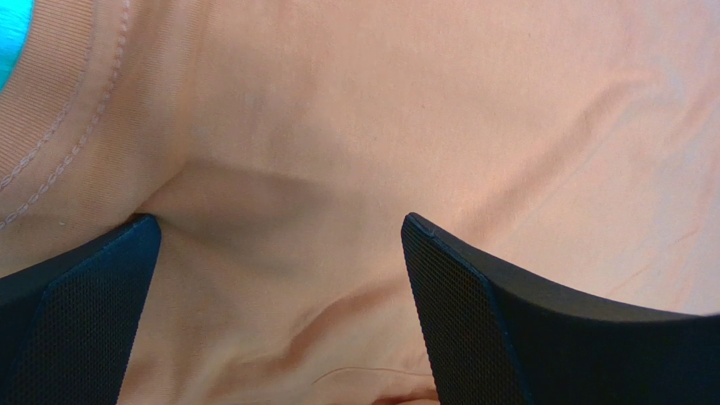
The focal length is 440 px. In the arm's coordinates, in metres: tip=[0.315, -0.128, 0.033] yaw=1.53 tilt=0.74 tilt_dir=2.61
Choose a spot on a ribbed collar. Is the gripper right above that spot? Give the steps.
Ribbed collar: at (17, 115)
Going straight down, the gripper lands at: (267, 215)
Gap right in the picture ≈ -0.076 m
Gap up in the picture ≈ 0.039 m
Picture right, in the arm's axes = (cos(yaw), sin(yaw)) = (cos(1.53), sin(1.53)) = (0.041, 0.999)
Picture up, in the arm's axes = (-sin(yaw), cos(yaw)) = (-0.999, 0.041)
Move = gap right · picture right + gap up · picture up = -0.076 · (0.041, 0.999) + 0.039 · (-0.999, 0.041) = (-0.042, -0.074) m
Target = tip + move = (0.315, -0.128) + (-0.042, -0.074) = (0.273, -0.202) m
Distance to move = √((-0.042)² + (-0.074)²) = 0.085 m
Lined up (within 0.02 m)? 0.085 ≥ 0.02, so no
